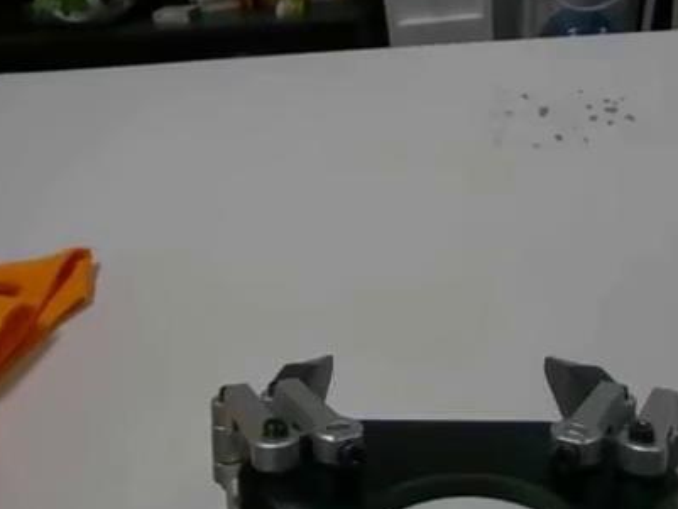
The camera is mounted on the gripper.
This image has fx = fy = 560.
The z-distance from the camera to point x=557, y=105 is 46 cm.
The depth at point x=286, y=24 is 168 cm.
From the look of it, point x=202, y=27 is 179 cm from the camera.
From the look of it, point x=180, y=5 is 199 cm from the camera.
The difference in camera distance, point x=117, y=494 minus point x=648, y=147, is -11 cm.
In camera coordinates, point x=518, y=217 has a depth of 37 cm.
